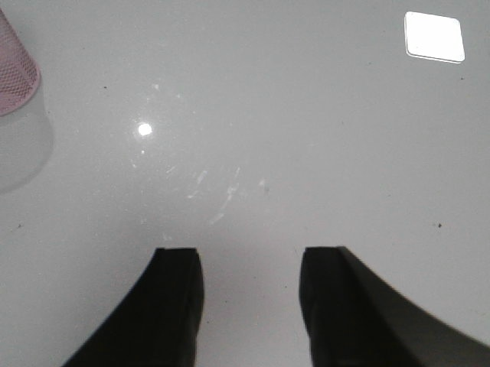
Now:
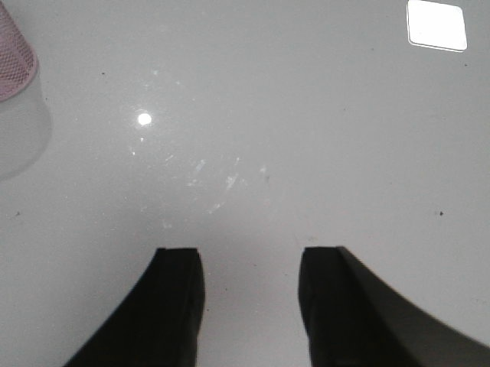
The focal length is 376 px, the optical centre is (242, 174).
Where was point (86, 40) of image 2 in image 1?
[88, 54]
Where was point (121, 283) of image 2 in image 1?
[121, 295]
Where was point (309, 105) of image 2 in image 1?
[309, 116]
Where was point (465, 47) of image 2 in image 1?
[462, 59]
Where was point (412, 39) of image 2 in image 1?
[410, 50]
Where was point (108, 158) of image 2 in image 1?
[109, 171]
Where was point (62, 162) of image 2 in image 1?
[64, 175]
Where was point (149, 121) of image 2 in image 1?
[150, 134]
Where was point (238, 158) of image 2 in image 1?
[238, 170]
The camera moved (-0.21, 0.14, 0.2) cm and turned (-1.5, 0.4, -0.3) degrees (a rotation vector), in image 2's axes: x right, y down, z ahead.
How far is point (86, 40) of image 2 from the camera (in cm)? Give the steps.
Match in image 1: (88, 54)
Lens distortion: small
With the camera's turn undone = (88, 54) rotated by (1.5, -0.4, 0.3) degrees = (84, 42)
Parallax in x = 84 − 86 = -2 px, too small to triangulate
Depth by eye ≈ 37.0 cm
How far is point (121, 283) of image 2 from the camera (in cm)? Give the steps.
Match in image 1: (121, 295)
Lens distortion: small
With the camera's turn undone = (121, 295) rotated by (1.5, -0.4, 0.3) degrees = (118, 284)
Parallax in x = 118 − 121 = -3 px, too small to triangulate
Depth by eye ≈ 28.1 cm
